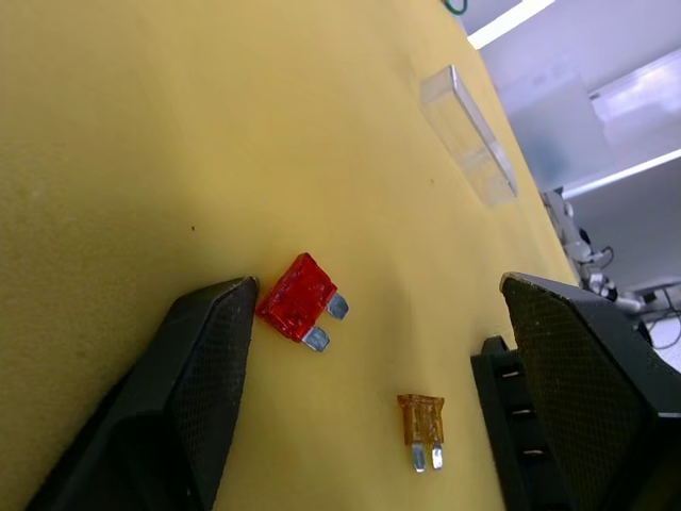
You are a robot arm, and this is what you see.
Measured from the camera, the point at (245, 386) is 81 millimeters away.
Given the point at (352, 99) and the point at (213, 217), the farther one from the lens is the point at (352, 99).
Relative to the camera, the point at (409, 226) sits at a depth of 164 millimeters.
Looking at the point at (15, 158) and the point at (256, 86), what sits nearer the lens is the point at (15, 158).
